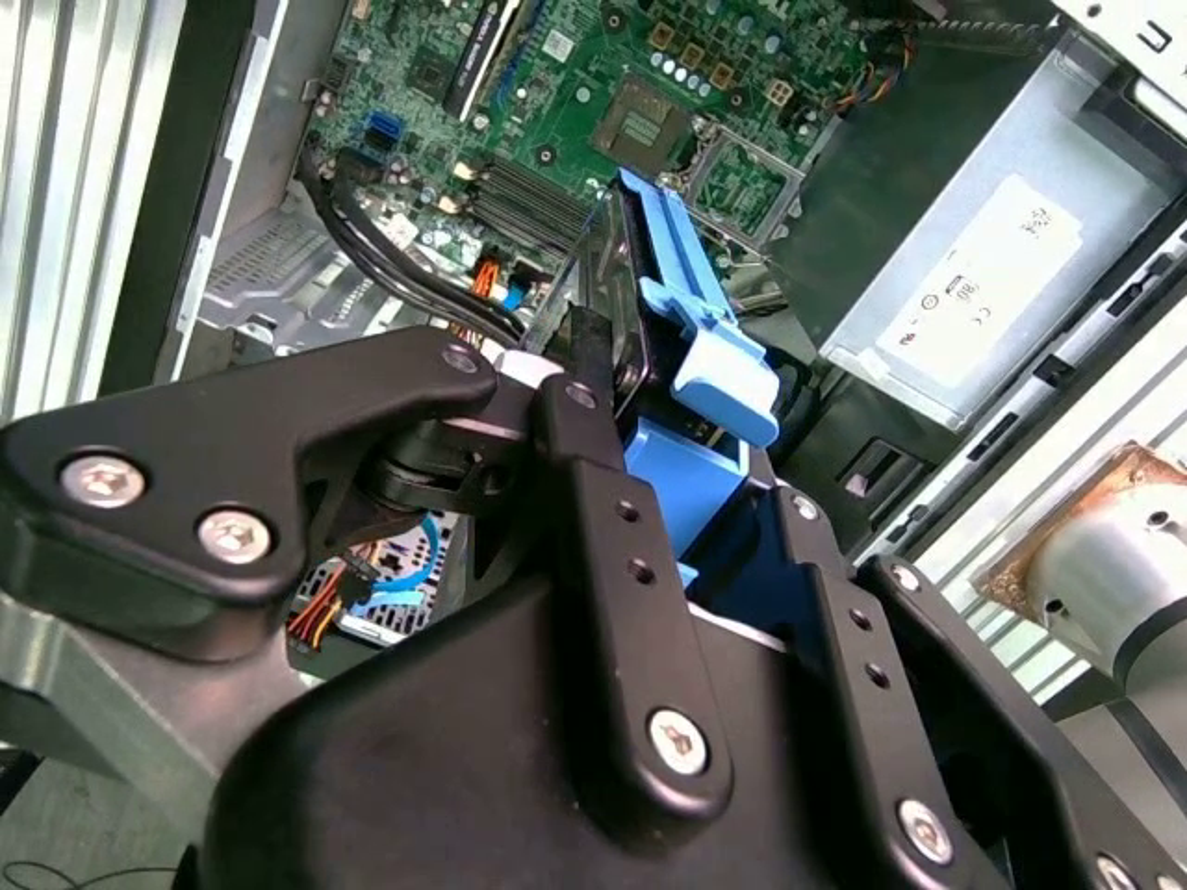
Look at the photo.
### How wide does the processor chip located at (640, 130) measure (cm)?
4 cm

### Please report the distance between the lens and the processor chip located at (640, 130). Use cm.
39 cm

